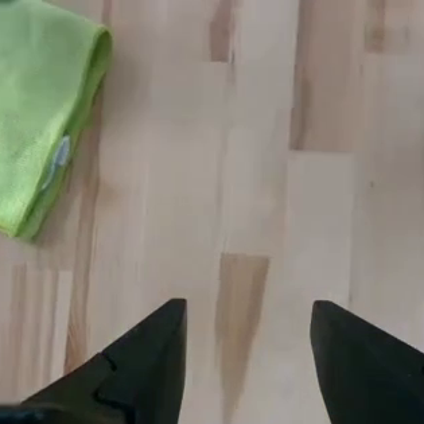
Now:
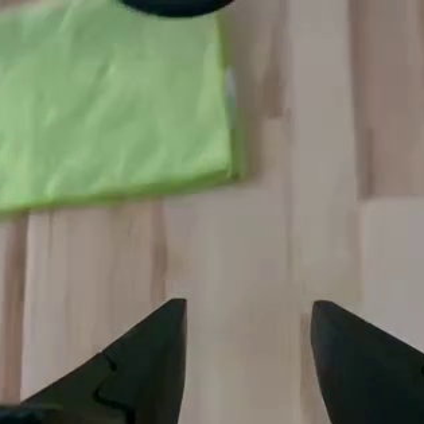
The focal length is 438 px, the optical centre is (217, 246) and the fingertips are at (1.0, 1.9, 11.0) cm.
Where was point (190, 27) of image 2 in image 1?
out of view
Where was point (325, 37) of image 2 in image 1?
out of view
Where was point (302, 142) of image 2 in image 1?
[243, 87]
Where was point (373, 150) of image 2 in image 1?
[308, 103]
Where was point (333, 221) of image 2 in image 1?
[263, 169]
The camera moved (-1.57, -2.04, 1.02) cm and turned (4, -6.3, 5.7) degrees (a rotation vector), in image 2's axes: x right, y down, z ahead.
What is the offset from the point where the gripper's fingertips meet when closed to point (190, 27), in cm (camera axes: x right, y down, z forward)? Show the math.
Match in image 1: out of view, so can't triangulate
Depth by eye ≈ 30.4 cm
Right of the camera = (x - centre x) × depth / focal length = (190 - 217) × 30.4 / 438 = -1.9 cm
Down from the camera = (y - centre y) × depth / focal length = (27 - 246) × 30.4 / 438 = -15.2 cm
Offset = (right, down, depth) - fingertips = (-1.9, -15.2, 30.4) - (1.0, 1.9, 11.0) = (-2.9, -17.1, 19.4) cm
Would closing now pinch that exact spot? no
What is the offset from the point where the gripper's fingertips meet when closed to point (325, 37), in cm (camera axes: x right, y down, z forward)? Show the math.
Match in image 1: out of view, so can't triangulate
Depth by eye ≈ 28.8 cm
Right of the camera ≈ 7.1 cm
Down from the camera ≈ -13.9 cm
Offset = (right, down, depth) - fingertips = (7.1, -13.9, 28.8) - (1.0, 1.9, 11.0) = (6.1, -15.8, 17.8) cm
Would closing now pinch that exact spot? no
